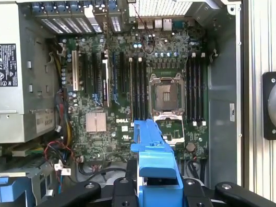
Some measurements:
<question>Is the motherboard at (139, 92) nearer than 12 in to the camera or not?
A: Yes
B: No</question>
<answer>B</answer>
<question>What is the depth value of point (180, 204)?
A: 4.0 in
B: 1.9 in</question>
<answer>A</answer>
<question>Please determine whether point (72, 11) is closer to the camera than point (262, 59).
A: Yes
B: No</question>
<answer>A</answer>
